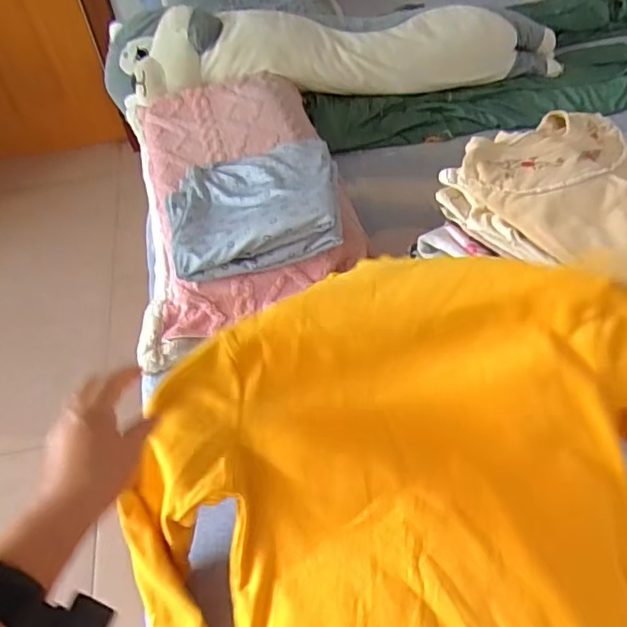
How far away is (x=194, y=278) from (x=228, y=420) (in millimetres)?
318

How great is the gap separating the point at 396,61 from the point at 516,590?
101.2cm

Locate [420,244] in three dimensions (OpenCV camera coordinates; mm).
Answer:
(153, -98, 791)

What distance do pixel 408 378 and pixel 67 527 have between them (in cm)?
30.3

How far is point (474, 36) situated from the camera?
3.841 ft

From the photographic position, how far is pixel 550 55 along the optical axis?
4.043 feet

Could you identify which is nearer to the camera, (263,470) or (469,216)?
(263,470)

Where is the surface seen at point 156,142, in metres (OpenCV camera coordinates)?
(-0.294, -0.321, 1.043)

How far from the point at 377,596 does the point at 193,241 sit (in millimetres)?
533

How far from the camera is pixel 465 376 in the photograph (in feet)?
1.670

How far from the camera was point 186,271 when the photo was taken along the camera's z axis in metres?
0.791

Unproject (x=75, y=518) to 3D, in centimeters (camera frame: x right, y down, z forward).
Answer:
(-16.0, 13.8, 37.5)

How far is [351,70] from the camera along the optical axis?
45.08 inches

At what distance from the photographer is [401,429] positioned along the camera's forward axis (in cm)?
51.7

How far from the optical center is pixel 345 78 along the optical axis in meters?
1.151

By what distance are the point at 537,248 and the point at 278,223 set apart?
33.4 centimetres

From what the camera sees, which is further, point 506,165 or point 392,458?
point 506,165

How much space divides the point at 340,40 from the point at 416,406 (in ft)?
2.905

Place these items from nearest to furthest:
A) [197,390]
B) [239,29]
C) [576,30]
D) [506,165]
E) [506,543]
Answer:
[506,543] → [197,390] → [506,165] → [239,29] → [576,30]

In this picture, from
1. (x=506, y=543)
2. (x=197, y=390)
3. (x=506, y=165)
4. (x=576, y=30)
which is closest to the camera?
(x=506, y=543)

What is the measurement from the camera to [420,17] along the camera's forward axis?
1156 mm

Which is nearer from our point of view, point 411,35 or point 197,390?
point 197,390

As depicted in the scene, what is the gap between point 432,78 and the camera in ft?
3.862
